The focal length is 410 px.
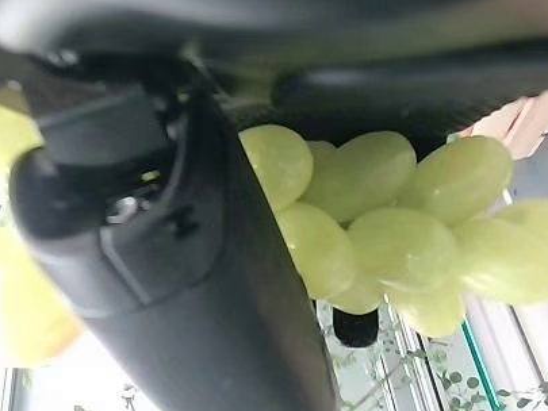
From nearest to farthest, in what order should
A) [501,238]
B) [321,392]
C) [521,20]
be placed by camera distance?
[521,20]
[321,392]
[501,238]

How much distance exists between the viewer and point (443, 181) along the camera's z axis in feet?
0.37

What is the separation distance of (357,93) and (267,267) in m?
0.03

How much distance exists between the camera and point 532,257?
0.341ft

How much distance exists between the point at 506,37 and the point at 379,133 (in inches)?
2.42

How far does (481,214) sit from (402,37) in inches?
2.98

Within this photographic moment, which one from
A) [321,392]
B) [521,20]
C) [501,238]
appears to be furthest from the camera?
[501,238]

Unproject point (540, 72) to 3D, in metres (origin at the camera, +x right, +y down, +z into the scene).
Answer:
(0.037, -0.018, 0.058)

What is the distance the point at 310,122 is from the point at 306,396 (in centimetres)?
6.6

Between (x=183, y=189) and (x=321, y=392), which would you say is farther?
(x=321, y=392)

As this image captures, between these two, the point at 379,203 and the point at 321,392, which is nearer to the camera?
the point at 321,392

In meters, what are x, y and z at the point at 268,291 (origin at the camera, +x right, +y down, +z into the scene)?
(-0.001, 0.014, 0.066)

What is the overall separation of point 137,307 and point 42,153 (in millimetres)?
25

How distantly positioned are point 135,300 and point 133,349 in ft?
0.03

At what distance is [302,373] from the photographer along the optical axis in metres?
0.07

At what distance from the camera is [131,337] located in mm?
60

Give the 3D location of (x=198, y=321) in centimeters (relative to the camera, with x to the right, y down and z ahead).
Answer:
(-1.2, 1.8, 6.0)

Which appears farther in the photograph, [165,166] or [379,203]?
[379,203]

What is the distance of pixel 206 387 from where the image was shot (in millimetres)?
65

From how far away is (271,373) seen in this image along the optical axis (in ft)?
0.23

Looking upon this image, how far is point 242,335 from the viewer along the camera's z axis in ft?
0.21

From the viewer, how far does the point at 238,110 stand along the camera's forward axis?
0.305ft

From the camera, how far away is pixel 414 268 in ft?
0.33
